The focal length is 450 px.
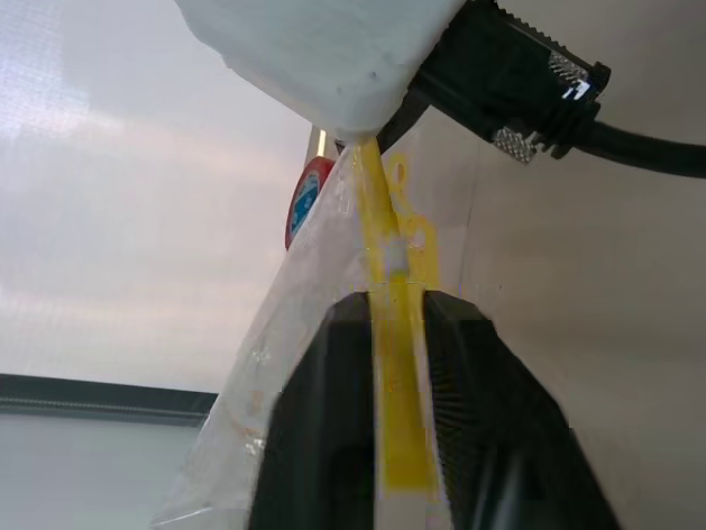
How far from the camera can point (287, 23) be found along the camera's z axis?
0.253 ft

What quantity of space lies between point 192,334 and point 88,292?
0.610 feet

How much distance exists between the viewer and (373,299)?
104 mm

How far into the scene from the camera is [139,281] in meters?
0.775

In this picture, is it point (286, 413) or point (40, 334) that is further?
point (40, 334)

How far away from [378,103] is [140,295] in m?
0.796

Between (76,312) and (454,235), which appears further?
(76,312)

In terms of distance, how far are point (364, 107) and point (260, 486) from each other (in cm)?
6.4

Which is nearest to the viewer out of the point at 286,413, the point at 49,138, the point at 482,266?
the point at 286,413

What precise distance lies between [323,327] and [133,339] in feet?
2.637

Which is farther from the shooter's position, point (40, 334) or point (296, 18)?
point (40, 334)

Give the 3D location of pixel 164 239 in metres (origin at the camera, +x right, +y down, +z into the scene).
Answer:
(-0.333, -0.044, 0.786)

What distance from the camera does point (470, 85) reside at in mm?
84

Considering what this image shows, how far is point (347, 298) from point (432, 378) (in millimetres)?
23

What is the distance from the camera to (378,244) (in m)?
0.112

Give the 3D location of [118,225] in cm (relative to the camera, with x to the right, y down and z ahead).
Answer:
(-39.9, -6.8, 75.5)

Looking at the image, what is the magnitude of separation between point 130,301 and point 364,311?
792 mm

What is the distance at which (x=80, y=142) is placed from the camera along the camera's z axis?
722 millimetres

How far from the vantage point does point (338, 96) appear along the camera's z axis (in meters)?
0.081

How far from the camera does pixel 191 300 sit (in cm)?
81.2

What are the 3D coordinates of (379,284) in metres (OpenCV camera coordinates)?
(0.006, 0.005, 0.106)

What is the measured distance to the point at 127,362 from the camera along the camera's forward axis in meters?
0.774

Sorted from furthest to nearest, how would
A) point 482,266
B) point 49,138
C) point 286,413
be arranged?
point 49,138 > point 482,266 > point 286,413
